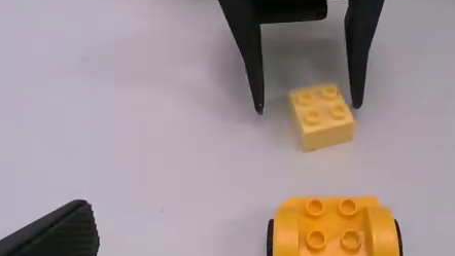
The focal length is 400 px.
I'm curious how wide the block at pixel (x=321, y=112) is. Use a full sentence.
A grasp on the block at pixel (x=321, y=112) requires a jaw opening of about 3.3 centimeters.
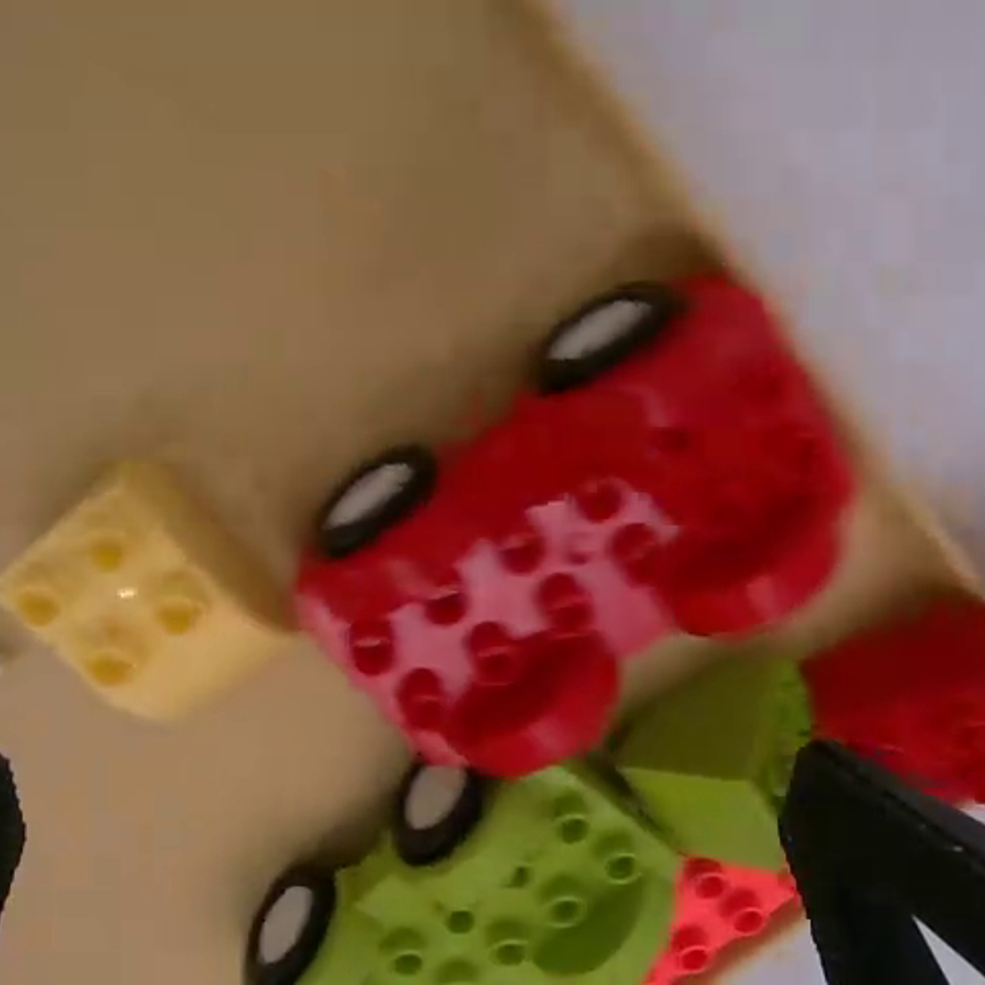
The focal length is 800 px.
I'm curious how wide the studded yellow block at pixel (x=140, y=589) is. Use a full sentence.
A grasp on the studded yellow block at pixel (x=140, y=589) requires a jaw opening of about 4.3 centimeters.
